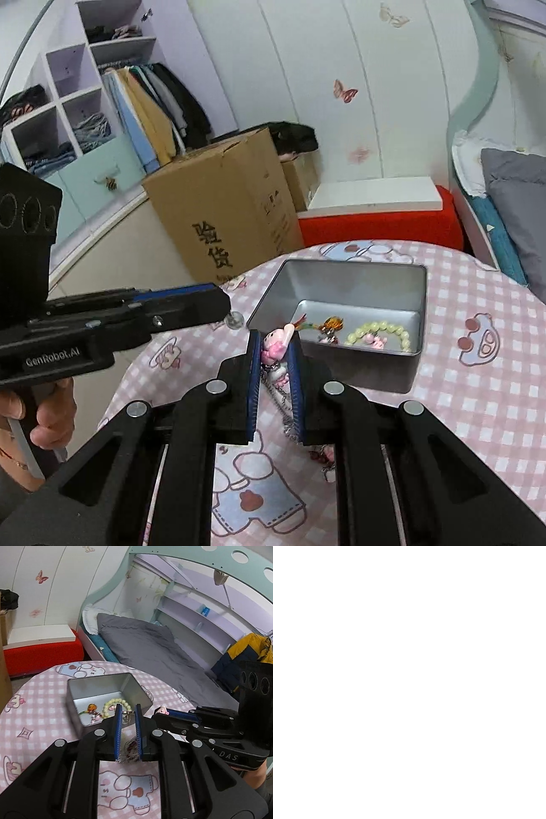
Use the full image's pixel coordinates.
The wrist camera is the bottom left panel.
Need depth of the red bench seen at [43, 655] from the camera. Answer in a sentence.
Answer: From the viewpoint of this photo, the red bench seen at [43, 655] is 85.7 centimeters away.
Quick one: the spot at [165, 635] or the pink checked round table seen at [33, 693], which is farther out from the camera? Answer in a sentence.
Answer: Comparing the spot at [165, 635] and the pink checked round table seen at [33, 693], the more distant object is the spot at [165, 635].
the amber charm seen at [91, 707] or the small silver earring stud seen at [127, 713] nearer to camera
Answer in a sentence.
Answer: In this photo, of the amber charm seen at [91, 707] and the small silver earring stud seen at [127, 713], the one closer to the camera is the small silver earring stud.
How far is the open silver tin seen at [94, 684] from me, looking through this camera? Answer in a sentence.
Answer: From the viewpoint of this photo, the open silver tin seen at [94, 684] is 25.0 centimeters away.
